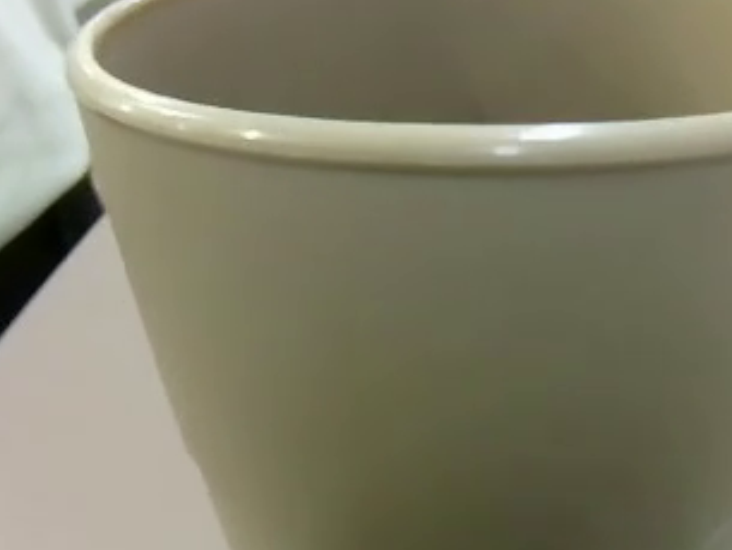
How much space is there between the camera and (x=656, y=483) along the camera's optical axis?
0.070 metres

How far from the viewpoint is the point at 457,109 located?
12.5 centimetres

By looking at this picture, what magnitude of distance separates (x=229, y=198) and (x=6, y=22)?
531 millimetres

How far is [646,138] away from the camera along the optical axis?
56 mm

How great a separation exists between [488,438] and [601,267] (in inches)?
0.64

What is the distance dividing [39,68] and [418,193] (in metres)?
0.556

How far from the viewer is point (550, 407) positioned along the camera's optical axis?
64 millimetres

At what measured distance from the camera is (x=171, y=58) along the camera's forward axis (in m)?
0.099

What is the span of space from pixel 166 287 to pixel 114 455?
210mm

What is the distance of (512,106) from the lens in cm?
12.5

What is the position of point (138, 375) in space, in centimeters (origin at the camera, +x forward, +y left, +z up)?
(30.0, 8.1, -3.5)

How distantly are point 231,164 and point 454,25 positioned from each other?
69 millimetres

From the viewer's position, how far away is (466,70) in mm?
123

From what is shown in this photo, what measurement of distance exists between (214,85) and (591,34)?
5.2 centimetres

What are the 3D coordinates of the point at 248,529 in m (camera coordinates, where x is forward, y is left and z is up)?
(0.085, 0.012, -0.026)

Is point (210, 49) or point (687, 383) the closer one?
point (687, 383)

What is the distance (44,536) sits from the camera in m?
0.233

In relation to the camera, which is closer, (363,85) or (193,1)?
(193,1)

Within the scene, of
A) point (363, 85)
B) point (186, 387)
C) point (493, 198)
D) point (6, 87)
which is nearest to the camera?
point (493, 198)

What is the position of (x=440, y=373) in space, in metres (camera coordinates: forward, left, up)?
(0.063, -0.005, -0.007)

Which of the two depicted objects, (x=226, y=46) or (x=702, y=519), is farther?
(x=226, y=46)

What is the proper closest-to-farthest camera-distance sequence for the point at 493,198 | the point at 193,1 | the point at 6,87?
the point at 493,198, the point at 193,1, the point at 6,87

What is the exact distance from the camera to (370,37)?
0.119 metres
